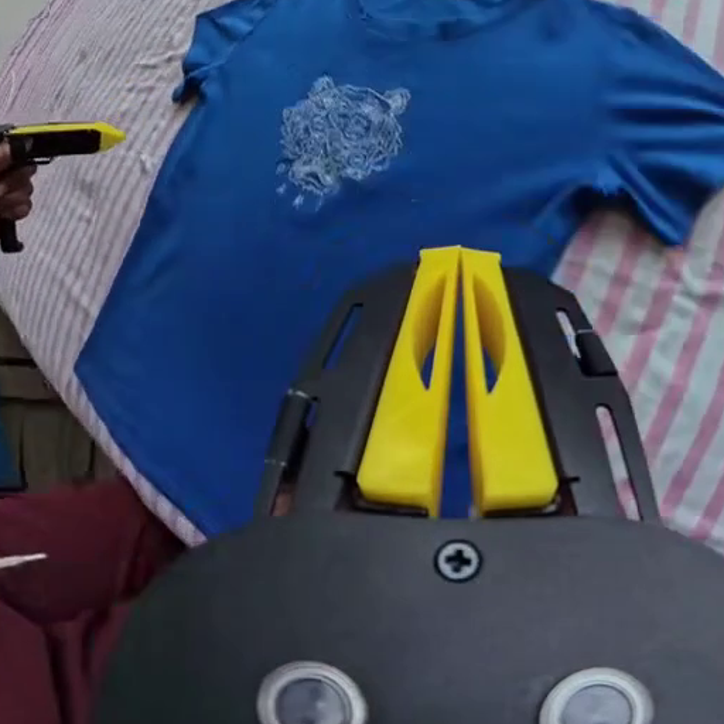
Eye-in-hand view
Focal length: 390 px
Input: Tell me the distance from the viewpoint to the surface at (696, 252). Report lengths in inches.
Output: 9.4 in
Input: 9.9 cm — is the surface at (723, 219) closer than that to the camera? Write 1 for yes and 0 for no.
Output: 0
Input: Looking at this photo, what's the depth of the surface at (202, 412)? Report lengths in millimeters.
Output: 447 mm
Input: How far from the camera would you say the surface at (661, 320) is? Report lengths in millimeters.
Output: 258 mm
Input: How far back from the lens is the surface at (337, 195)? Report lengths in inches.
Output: 14.5 in
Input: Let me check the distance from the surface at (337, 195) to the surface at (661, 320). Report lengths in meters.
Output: 0.321 m
